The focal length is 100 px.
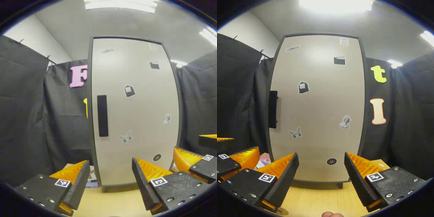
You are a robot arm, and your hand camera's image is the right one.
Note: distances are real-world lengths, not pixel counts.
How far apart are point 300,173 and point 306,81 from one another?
1.473 ft

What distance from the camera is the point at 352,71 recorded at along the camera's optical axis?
0.326 metres

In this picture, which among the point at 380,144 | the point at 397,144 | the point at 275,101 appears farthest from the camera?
the point at 380,144

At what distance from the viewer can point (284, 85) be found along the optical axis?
324mm

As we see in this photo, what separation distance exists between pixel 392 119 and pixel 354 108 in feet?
2.331

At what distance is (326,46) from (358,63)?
0.512 feet

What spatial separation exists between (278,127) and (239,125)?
0.872m

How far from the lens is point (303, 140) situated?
329 millimetres

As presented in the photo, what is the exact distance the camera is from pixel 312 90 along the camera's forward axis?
327mm

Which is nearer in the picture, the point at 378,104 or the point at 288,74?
the point at 288,74

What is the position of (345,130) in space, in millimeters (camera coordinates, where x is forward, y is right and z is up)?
(331, 74, -89)

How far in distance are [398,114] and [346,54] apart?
2.526 feet

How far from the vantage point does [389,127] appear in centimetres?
77.7

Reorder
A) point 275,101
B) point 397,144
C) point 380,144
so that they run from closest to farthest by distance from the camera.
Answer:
point 275,101
point 397,144
point 380,144

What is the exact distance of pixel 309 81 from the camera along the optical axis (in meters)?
0.326

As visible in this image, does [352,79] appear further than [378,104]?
No

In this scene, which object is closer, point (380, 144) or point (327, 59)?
point (327, 59)

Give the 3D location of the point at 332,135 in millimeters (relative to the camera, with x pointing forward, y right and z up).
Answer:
(331, 25, -108)

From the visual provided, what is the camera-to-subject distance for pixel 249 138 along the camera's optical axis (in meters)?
0.831

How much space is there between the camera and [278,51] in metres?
0.321

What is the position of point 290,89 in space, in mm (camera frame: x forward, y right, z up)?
(325, -128, 77)

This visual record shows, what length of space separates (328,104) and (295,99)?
11.9 centimetres

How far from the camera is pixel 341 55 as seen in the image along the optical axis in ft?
1.071
